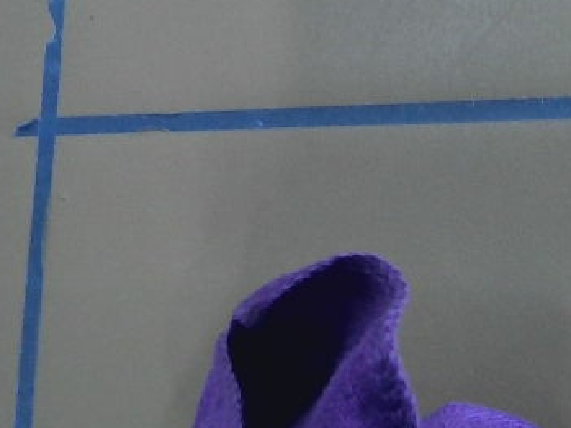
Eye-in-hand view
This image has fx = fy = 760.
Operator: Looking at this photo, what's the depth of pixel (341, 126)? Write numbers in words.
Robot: three hundred fifty-four millimetres
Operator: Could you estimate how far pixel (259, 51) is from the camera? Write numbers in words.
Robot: three hundred sixty-seven millimetres
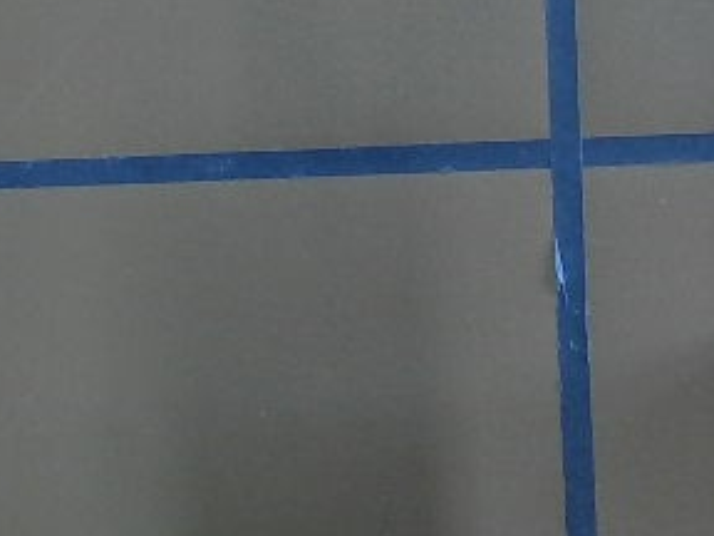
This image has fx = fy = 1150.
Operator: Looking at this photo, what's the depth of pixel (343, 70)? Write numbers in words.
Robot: four hundred millimetres
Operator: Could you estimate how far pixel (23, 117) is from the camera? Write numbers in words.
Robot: four hundred fifteen millimetres
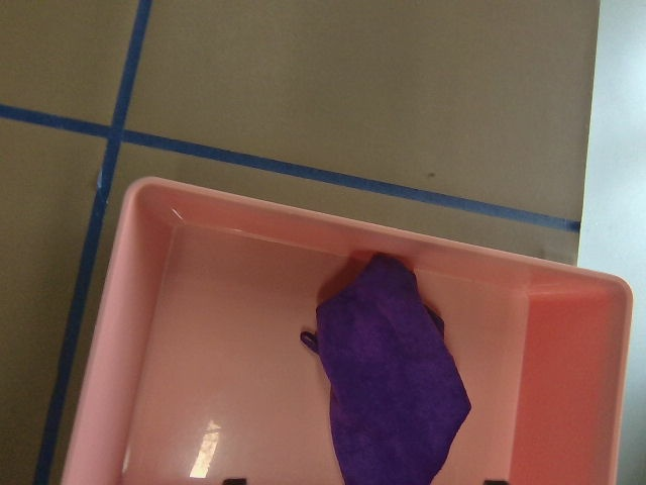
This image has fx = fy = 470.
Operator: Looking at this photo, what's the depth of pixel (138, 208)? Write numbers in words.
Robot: two hundred seventy-six millimetres
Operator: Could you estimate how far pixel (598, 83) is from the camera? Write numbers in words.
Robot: four hundred forty-one millimetres
